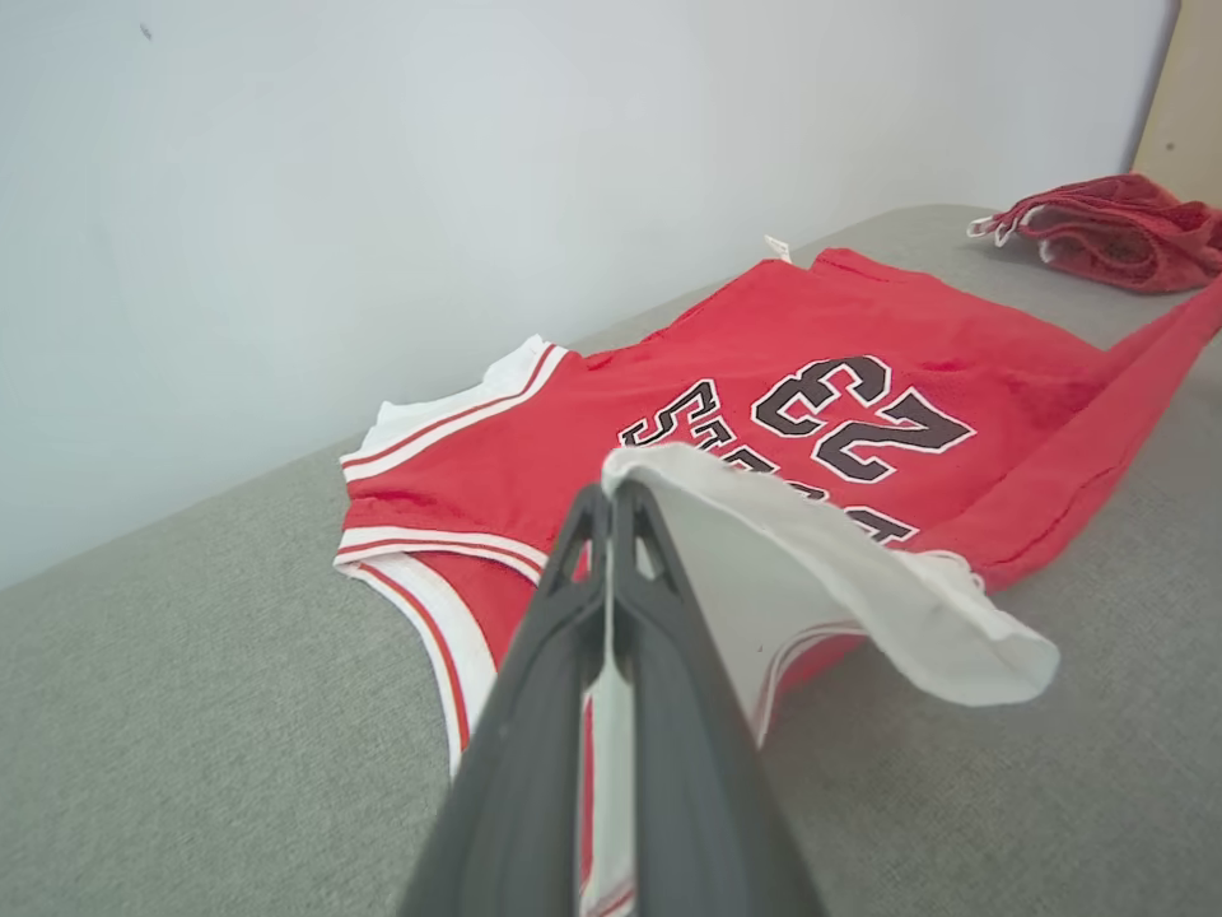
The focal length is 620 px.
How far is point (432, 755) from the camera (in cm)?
22.2
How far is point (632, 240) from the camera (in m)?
0.633
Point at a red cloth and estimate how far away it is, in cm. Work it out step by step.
Location: (1144, 243)
Endpoints: (1102, 282), (1134, 173)
Size in pixels = √((1134 - 1102)² + (282 - 173)²) = 114 px
Physical size ≈ 7.2 cm
Depth = focal length × physical size / size in pixels = 620 × 7.2 / 114 = 39.2 cm
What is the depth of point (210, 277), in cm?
45.4
